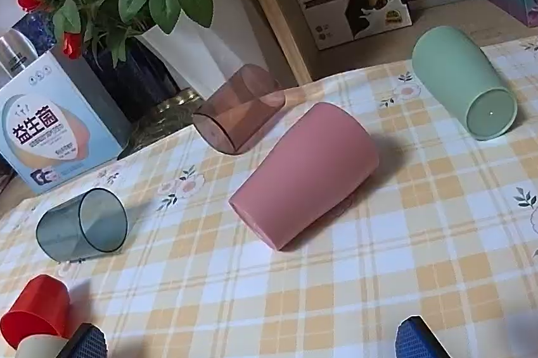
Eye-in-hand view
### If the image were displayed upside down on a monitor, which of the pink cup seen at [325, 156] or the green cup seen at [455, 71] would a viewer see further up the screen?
the pink cup

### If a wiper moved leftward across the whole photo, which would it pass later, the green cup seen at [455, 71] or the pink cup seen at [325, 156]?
the pink cup

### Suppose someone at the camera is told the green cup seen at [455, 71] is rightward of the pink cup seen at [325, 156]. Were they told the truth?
yes

